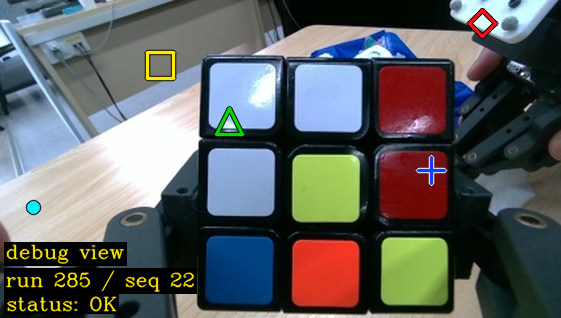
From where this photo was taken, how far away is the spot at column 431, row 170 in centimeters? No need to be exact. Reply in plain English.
Somewhere near 7 cm.

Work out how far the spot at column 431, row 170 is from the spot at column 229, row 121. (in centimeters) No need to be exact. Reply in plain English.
Roughly 5 cm in a straight line.

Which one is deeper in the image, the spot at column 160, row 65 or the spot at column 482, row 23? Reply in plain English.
The spot at column 160, row 65, I'd say.

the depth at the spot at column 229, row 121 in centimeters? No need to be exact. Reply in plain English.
7 cm.

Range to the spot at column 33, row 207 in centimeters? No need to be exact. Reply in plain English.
I'd say 31 cm.

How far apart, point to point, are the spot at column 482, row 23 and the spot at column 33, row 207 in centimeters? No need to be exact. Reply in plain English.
roughly 43 cm

